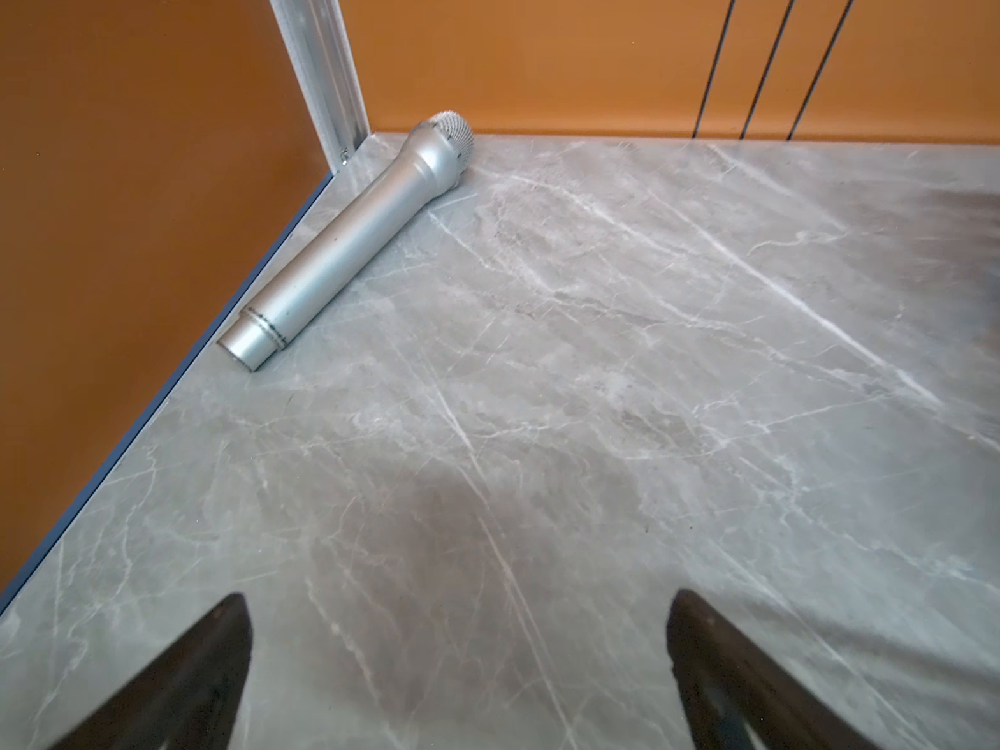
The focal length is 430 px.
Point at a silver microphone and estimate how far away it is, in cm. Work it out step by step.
Position in the image: (426, 167)
Edges: (240, 361), (466, 123)
Apparent size = √((466 - 240)² + (361 - 123)²) = 328 px
Real size ≈ 22.4 cm
Distance from the camera = focal length × real size / apparent size = 430 × 22.4 / 328 = 29.4 cm
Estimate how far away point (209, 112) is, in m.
0.304
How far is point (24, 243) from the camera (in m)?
0.214
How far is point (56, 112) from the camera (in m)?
0.221
